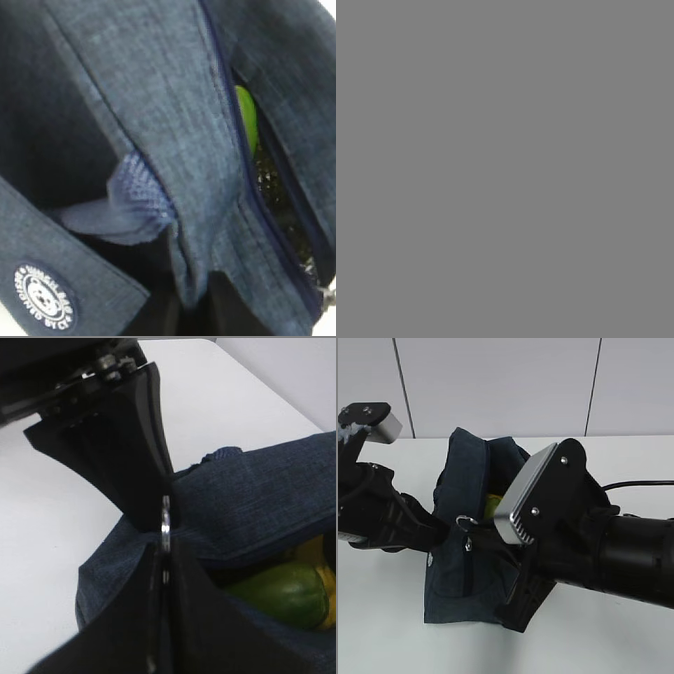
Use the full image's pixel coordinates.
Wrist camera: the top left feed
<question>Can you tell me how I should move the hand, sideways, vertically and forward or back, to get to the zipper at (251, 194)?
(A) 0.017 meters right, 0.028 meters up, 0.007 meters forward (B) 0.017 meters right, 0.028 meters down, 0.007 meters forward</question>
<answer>A</answer>
